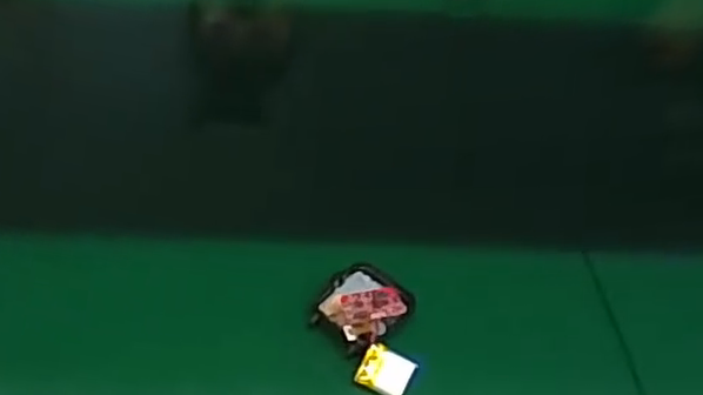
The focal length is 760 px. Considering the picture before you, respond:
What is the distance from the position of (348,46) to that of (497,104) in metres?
0.326

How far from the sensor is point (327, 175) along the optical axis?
1660 mm

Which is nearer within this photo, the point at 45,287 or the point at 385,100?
the point at 45,287

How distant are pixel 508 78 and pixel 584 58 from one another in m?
0.126

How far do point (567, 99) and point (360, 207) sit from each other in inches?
17.80

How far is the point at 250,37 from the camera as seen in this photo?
1084 mm

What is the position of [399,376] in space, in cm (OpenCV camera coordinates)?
(2.0, 7.9, 34.0)

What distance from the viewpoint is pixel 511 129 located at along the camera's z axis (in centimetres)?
150.8

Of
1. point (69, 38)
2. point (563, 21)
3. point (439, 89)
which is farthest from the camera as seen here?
point (439, 89)

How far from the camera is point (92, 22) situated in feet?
2.864

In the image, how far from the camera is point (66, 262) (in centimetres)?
93.4

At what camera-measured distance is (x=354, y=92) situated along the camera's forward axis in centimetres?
160.8

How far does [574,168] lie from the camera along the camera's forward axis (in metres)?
1.469

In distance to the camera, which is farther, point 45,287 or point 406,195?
point 406,195

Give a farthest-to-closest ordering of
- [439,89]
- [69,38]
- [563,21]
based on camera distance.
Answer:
1. [439,89]
2. [563,21]
3. [69,38]

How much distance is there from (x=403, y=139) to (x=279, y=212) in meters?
0.309

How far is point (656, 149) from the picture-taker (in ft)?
4.656

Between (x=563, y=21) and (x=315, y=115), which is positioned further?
(x=315, y=115)

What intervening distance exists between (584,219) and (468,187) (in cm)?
21.2

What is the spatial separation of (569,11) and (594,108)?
0.180 meters

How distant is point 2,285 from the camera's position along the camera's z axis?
856 millimetres

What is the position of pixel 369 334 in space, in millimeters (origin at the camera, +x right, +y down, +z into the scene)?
(7, 62, 349)

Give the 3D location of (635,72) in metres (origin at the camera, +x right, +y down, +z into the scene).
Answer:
(0.458, -0.203, 1.394)
